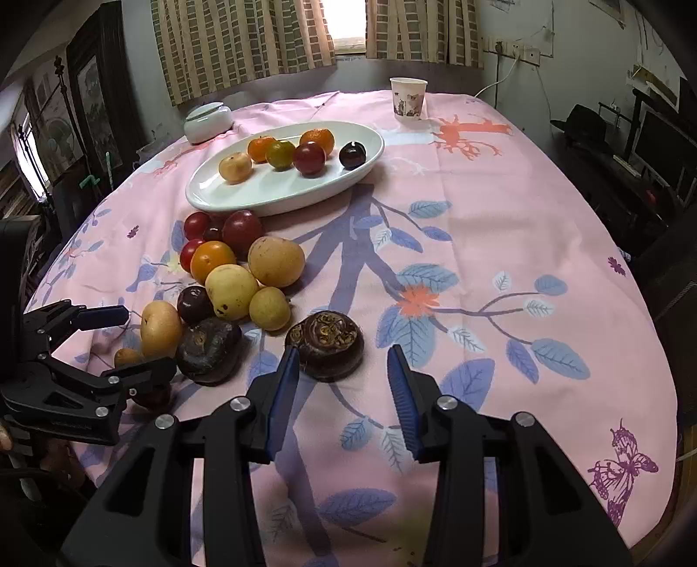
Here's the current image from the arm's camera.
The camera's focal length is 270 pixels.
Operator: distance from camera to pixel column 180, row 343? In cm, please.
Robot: 14.6
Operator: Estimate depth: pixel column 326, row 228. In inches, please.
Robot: 9.2
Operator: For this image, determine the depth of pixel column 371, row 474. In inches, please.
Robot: 4.1
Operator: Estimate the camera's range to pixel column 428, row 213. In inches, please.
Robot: 9.0
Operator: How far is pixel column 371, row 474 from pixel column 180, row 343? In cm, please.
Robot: 13.6
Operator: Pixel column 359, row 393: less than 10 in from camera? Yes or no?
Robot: yes
